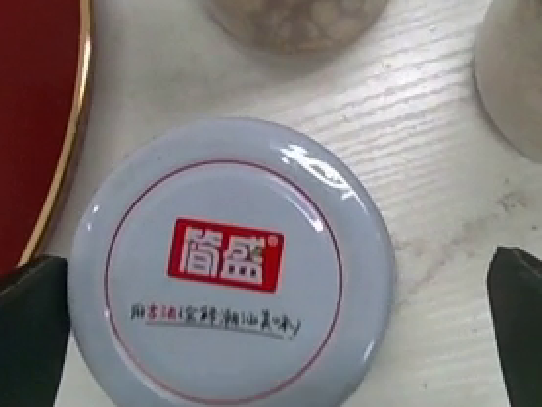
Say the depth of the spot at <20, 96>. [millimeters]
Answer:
250 millimeters
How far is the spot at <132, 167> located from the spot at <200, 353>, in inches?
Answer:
1.4 inches
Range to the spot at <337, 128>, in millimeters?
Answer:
238 millimeters
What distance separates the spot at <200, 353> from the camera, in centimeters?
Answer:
13.4 centimeters
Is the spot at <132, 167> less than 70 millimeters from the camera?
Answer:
no
